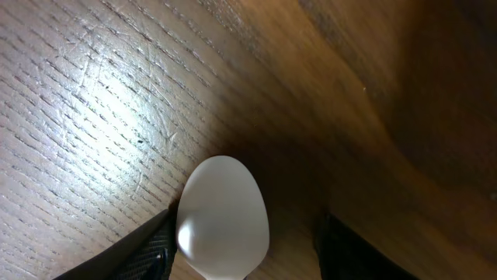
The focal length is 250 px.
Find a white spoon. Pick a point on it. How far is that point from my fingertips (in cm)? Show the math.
Where the fingertips would meet: pixel (245, 231), depth ≈ 9.5 cm
White spoon: pixel (221, 222), depth ≈ 8.4 cm
Forward = object depth - fingertip depth = 8.4 - 9.5 = -1.1 cm
Right of the fingertips ≈ -0.8 cm
Down from the fingertips ≈ -0.7 cm
Distance = √(forward² + right² + down²) = √((-1.1)² + (-0.8)² + (-0.7)²) = 1.5 cm
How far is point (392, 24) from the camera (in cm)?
7.1
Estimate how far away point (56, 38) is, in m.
0.07
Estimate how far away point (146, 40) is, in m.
0.07
